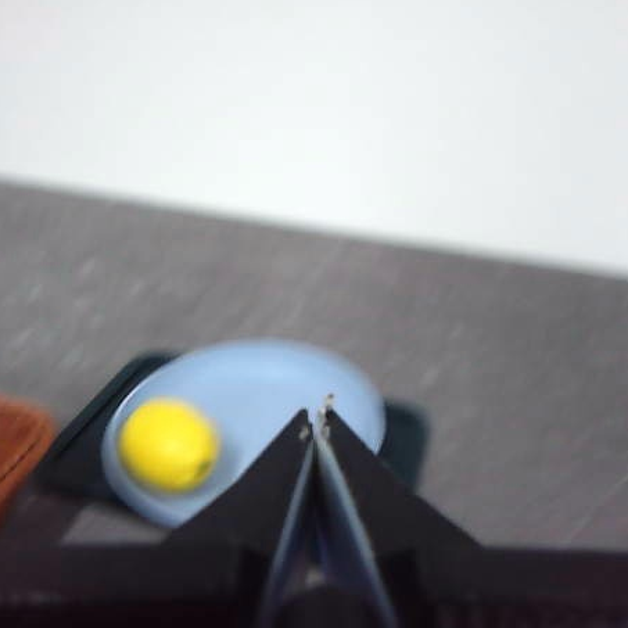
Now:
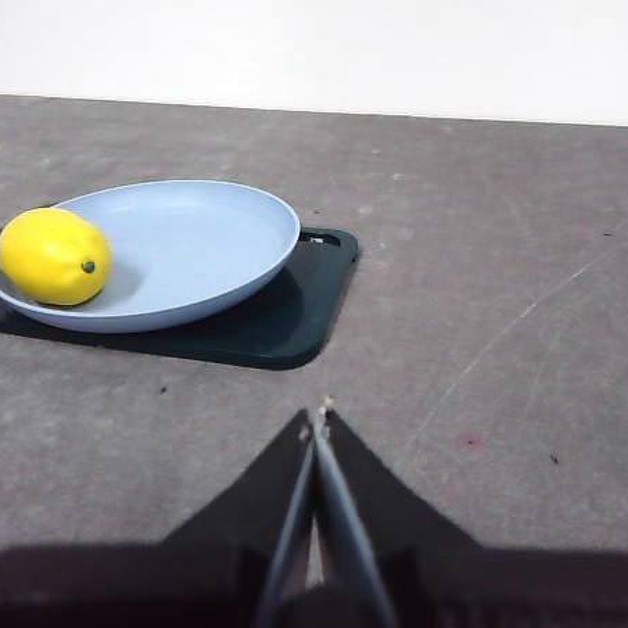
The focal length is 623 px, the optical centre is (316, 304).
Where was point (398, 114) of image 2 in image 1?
[454, 248]
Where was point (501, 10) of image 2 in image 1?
[559, 172]
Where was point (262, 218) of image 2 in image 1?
[343, 395]
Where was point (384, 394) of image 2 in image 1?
hidden
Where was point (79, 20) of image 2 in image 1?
[165, 140]
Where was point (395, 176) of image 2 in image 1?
[456, 333]
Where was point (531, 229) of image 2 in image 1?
[585, 415]
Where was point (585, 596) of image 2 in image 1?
on the gripper
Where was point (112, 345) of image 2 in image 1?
hidden
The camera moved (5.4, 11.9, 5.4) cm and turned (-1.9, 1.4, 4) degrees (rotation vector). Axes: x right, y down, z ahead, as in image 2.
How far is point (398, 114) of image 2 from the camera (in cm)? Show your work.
In image 1: (454, 248)
Lens distortion: small
Corrected for the turn = (454, 248) rotated by (1.9, -1.4, -4) degrees = (434, 218)
Parallax in y = 218 - 114 = 104 px
Pixels from centre = 218 - 304 = -86 px
Depth = (focal length * move down - pixels from centre * move ahead) / parallax = (623 * 11.9 - (-86) * 5.4) / 104 = (7413.7 - (-464.4)) / 104 = 7878.1 / 104 = 75.8 cm
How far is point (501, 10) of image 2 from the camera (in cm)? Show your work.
In image 1: (559, 172)
Lens distortion: small
Corrected for the turn = (559, 172) rotated by (1.9, -1.4, -4) degrees = (533, 135)
Parallax in y = 135 - 10 = 125 px
Pixels from centre = 135 - 304 = -169 px
Depth = (focal length * move down - pixels from centre * move ahead) / parallax = (623 * 11.9 - (-169) * 5.4) / 125 = (7413.7 - (-912.6)) / 125 = 8326.3 / 125 = 66.6 cm
